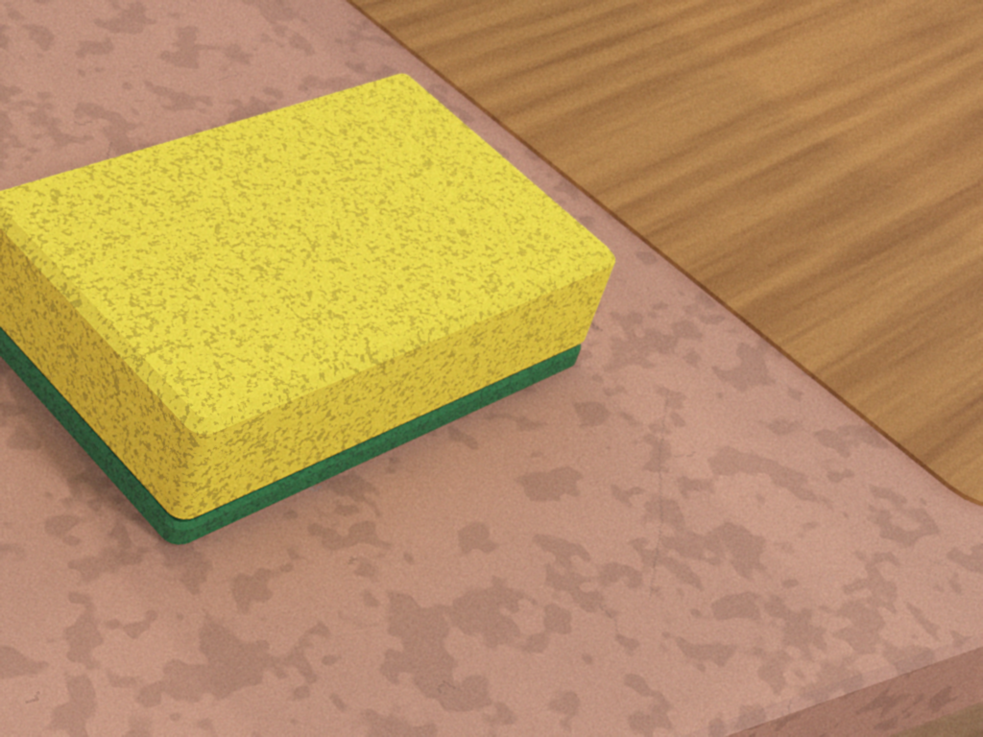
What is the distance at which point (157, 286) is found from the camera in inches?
13.72

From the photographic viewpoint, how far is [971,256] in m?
0.483

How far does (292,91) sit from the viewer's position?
46.1 cm

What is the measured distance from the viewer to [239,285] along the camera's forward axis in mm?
355

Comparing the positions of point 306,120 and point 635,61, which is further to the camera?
point 635,61

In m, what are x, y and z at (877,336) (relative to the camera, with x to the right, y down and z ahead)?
(0.090, -0.008, 0.447)

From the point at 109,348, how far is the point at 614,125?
0.611ft

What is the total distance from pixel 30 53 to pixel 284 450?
148 mm

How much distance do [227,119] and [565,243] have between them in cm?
10.0

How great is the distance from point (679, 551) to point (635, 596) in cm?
1.7

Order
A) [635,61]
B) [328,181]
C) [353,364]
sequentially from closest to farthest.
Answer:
[353,364]
[328,181]
[635,61]

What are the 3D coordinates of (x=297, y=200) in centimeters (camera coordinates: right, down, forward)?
(-3.8, -3.3, 37.8)

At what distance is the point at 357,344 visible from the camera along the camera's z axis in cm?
35.1

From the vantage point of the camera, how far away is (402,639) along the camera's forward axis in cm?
34.4

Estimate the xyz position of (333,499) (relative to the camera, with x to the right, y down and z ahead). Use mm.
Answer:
(-30, 25, 365)

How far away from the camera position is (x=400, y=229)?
0.379 metres

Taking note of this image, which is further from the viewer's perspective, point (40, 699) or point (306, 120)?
point (306, 120)

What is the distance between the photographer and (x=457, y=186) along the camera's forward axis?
39.5cm

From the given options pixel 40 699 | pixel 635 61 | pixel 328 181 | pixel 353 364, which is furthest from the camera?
pixel 635 61

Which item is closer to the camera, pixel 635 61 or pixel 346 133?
pixel 346 133

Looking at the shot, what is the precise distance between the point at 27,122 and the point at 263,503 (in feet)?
0.401

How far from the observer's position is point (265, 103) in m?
0.454

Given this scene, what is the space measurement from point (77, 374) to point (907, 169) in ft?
0.816
